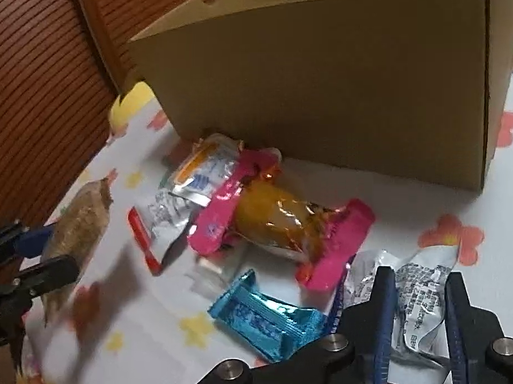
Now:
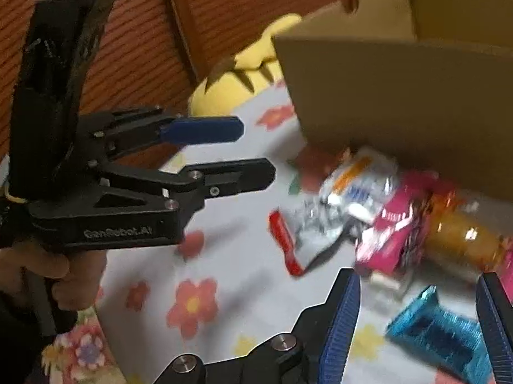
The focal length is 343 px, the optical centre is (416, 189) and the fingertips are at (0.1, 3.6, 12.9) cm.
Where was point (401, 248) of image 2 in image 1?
[225, 230]
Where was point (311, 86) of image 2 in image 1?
[170, 78]
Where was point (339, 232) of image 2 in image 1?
[186, 222]
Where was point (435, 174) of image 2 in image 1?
[276, 151]
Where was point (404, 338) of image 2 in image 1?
[223, 323]
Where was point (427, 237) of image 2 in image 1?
[237, 215]
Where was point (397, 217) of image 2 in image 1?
[224, 198]
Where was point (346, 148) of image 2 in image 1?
[200, 137]
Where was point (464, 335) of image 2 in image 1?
[274, 317]
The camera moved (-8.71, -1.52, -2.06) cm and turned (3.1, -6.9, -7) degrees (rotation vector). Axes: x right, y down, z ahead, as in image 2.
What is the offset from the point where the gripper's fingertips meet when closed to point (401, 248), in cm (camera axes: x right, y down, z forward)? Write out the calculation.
Same point in image 1: (225, 230)
Lens distortion: too large to triangulate
Depth by eye ≈ 21.7 cm
Right of the camera = (x - centre x) * depth / focal length = (401 - 416) * 21.7 / 343 = -0.9 cm
Down from the camera = (y - centre y) * depth / focal length = (248 - 189) * 21.7 / 343 = 3.7 cm
Offset = (right, down, depth) - fingertips = (-0.9, 3.7, 21.7) - (0.1, 3.6, 12.9) = (-1.0, 0.1, 8.8) cm
Between the fingers? no
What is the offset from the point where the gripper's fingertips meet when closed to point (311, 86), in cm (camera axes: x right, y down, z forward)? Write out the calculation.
Same point in image 1: (170, 78)
Lens distortion: too large to triangulate
Depth by eye ≈ 27.4 cm
Right of the camera ≈ -8.9 cm
Down from the camera ≈ -8.8 cm
Offset = (right, down, depth) - fingertips = (-8.9, -8.8, 27.4) - (0.1, 3.6, 12.9) = (-9.0, -12.4, 14.5) cm
Between the fingers? no
